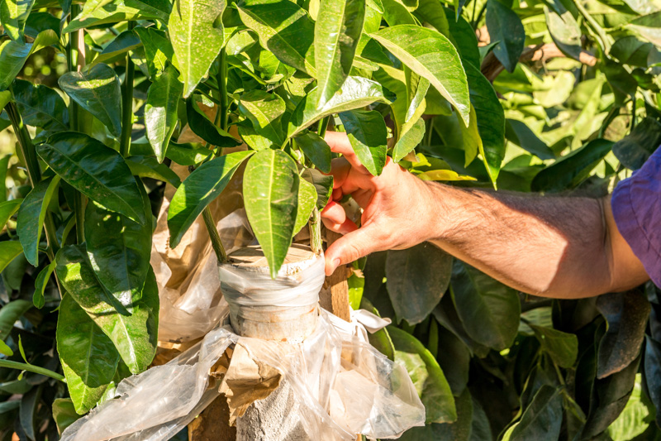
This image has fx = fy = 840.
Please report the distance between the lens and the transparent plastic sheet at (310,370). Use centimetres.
about 96.2 centimetres
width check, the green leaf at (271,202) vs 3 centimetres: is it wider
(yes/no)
yes
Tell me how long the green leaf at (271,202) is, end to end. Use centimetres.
about 11.6 centimetres
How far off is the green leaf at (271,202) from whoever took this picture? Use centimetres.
about 76.8 centimetres
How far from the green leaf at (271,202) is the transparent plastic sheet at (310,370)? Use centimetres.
about 27.1 centimetres
